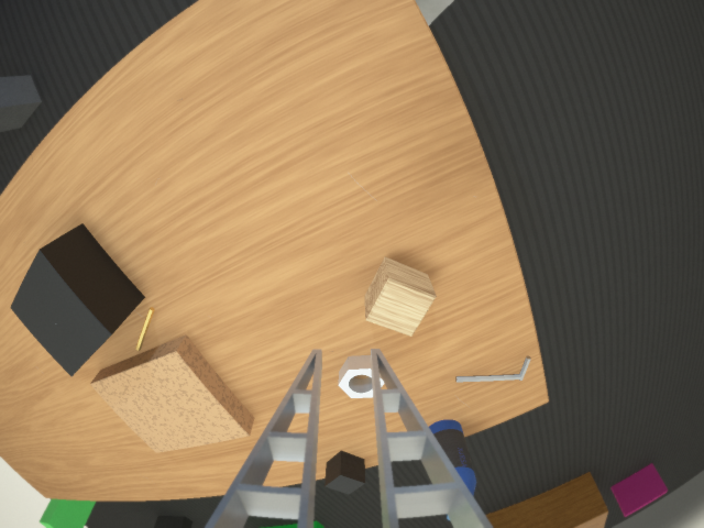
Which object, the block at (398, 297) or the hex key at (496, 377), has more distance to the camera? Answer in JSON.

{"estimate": "hex key"}

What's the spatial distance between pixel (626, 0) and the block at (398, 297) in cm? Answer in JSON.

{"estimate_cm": 146.2}

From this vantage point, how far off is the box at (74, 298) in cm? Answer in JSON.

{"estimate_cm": 24.4}

